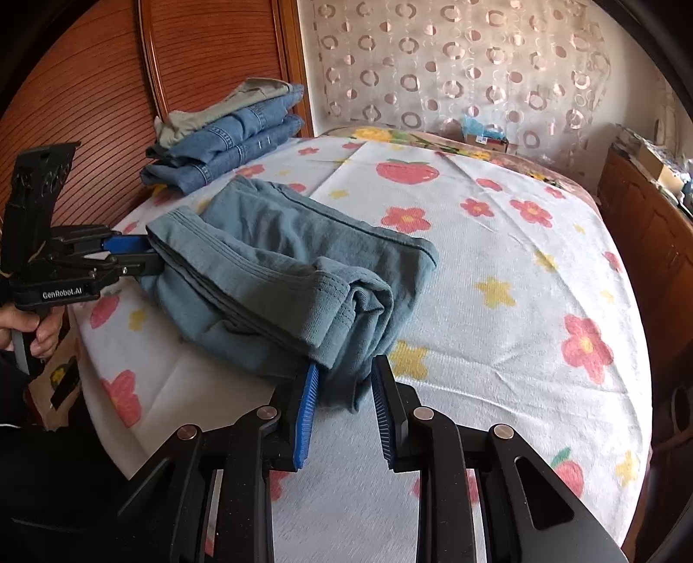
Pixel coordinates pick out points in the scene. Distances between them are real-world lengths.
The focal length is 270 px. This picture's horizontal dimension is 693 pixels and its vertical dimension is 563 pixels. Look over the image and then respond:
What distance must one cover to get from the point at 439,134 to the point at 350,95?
2.566ft

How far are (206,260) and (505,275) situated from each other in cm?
21.4

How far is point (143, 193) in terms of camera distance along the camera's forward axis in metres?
0.67

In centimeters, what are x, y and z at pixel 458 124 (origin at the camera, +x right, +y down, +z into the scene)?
(86.8, -130.4, 154.8)

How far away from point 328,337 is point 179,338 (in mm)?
124

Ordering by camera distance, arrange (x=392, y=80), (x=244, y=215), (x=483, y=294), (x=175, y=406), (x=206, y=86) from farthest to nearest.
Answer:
(x=392, y=80) → (x=206, y=86) → (x=244, y=215) → (x=483, y=294) → (x=175, y=406)

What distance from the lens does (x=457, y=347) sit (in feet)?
0.49

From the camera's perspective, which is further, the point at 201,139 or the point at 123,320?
the point at 201,139

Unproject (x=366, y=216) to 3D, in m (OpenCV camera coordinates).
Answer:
(0.024, -0.079, 0.242)

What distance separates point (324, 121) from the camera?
6.597ft

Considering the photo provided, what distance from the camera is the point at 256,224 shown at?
0.23 metres

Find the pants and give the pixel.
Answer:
[282, 269]

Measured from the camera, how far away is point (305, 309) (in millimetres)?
123

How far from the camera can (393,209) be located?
0.25 meters

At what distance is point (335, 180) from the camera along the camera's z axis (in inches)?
11.61

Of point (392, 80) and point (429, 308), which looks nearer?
point (429, 308)

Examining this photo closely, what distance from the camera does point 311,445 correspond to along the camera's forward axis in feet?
0.40

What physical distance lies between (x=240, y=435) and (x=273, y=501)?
71 mm

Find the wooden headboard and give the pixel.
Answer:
(195, 65)
